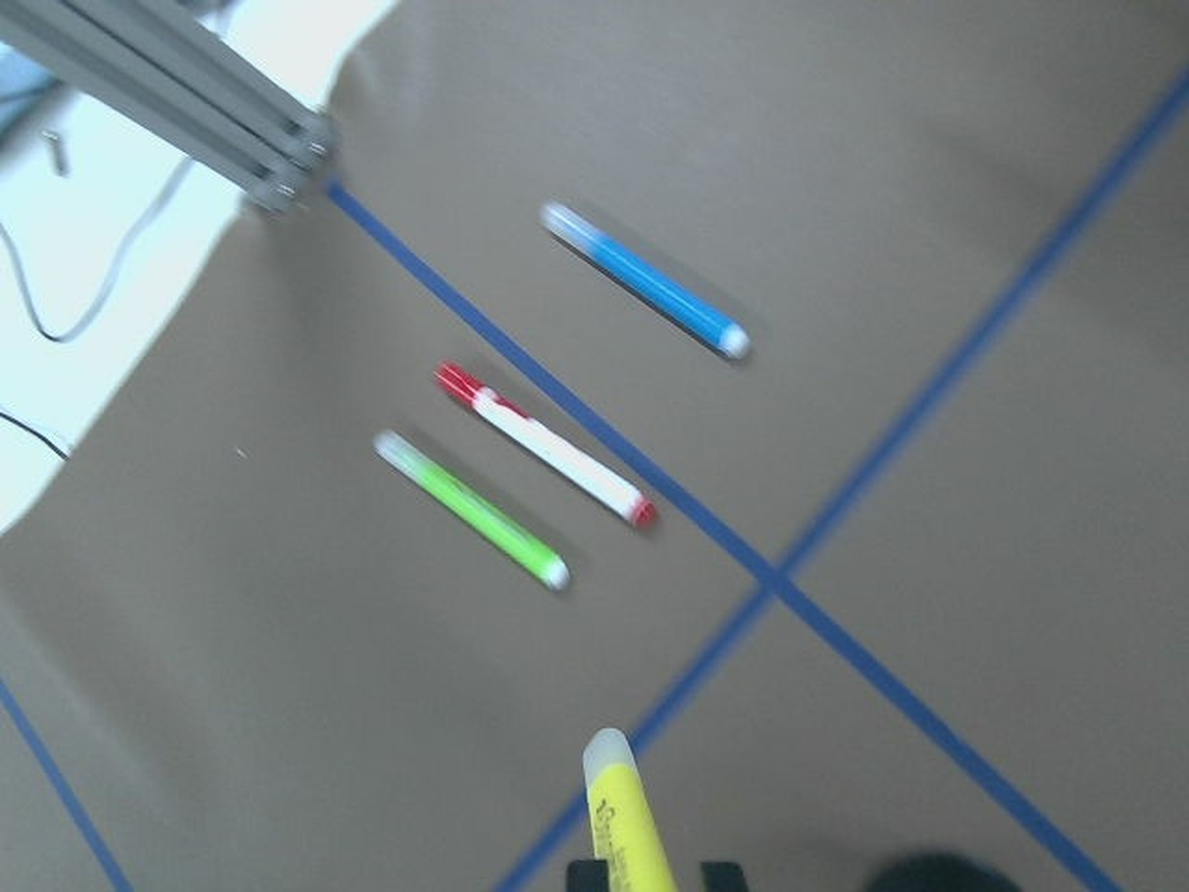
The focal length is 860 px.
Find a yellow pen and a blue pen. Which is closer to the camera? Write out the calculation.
Yellow pen: at (625, 835), depth ≈ 17.8 cm
Blue pen: at (591, 242), depth ≈ 51.9 cm
Depths: 17.8 < 51.9
Closer: yellow pen
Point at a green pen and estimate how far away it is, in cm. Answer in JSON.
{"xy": [493, 524], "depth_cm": 47.6}
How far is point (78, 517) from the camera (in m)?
0.598
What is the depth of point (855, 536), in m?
0.422
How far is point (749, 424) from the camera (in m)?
0.457
